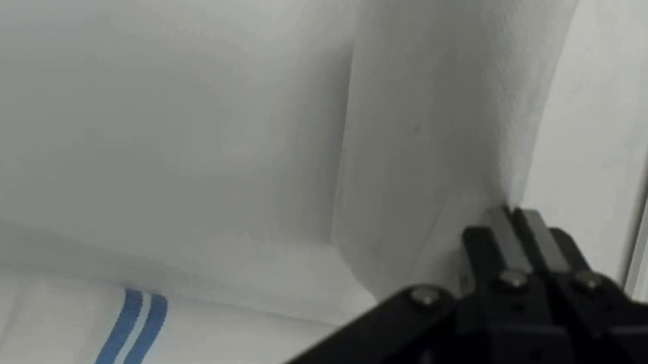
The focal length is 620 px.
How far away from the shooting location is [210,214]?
38.3 cm

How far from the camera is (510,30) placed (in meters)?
0.165

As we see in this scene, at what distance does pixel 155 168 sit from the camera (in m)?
0.365

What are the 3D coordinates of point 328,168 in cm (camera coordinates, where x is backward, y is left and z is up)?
(-40.4, -0.3, 0.8)

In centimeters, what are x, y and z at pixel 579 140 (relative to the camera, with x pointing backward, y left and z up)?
(-47.2, -20.2, 3.3)

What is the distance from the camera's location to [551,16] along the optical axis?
0.160 metres

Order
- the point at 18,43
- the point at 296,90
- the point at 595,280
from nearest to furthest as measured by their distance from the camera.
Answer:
the point at 595,280 < the point at 18,43 < the point at 296,90

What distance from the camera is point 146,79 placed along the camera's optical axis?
0.351 m

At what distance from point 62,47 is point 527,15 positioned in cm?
25.4

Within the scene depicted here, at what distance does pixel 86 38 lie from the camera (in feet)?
1.106

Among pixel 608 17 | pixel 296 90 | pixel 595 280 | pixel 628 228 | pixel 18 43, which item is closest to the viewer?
pixel 595 280

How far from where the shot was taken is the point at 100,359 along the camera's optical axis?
0.369 meters

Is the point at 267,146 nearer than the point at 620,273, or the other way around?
the point at 267,146

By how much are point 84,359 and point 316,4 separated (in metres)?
0.242

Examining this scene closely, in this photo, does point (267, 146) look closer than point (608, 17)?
Yes

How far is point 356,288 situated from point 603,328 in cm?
33.3

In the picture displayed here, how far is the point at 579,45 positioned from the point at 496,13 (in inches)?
12.67

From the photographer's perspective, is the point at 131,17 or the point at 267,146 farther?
the point at 267,146

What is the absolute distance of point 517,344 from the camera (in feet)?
0.319

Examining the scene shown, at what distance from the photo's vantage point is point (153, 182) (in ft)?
1.202

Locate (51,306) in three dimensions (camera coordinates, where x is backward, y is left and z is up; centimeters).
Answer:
(-35.2, 14.4, -6.7)

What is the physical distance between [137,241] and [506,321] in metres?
0.299

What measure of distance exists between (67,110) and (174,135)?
0.054m
